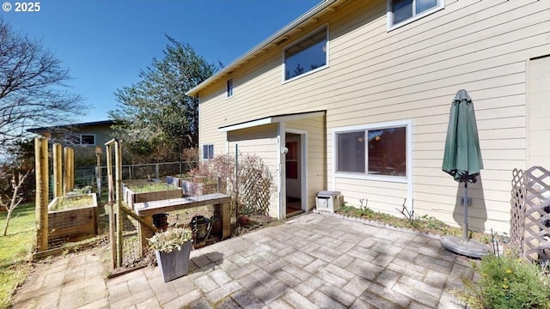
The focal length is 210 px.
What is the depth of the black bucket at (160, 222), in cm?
360.0
